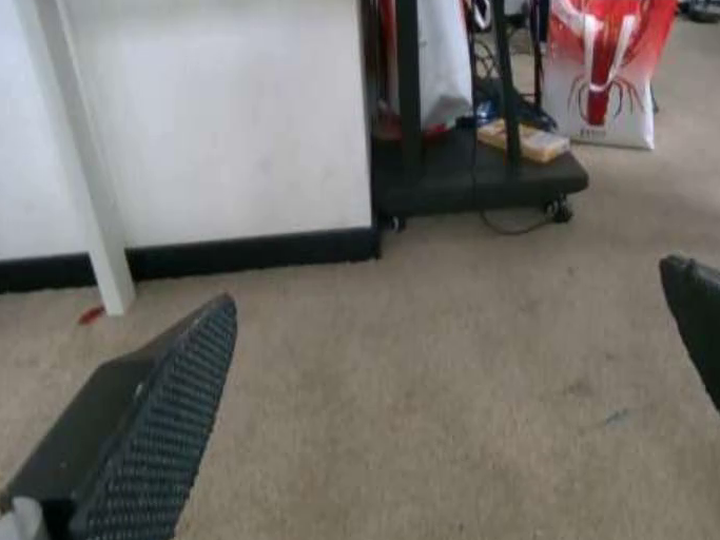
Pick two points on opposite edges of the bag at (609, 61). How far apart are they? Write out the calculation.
Physical span ≈ 25.1 cm
Endpoints: (547, 53), (655, 67)
Span in the image = √((655 - 547)² + (67 - 53)²) = 109 px
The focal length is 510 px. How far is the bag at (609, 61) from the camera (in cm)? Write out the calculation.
Depth = focal length × physical span / span in the image = 510 × 25.1 / 109 = 117.4 cm
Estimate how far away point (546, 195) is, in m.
0.981
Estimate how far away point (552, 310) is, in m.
0.791
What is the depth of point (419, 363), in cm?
71.0
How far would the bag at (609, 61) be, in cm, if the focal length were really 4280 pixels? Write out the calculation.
Depth = focal length × physical span / span in the image = 4280 × 25.1 / 109 = 985.6 cm
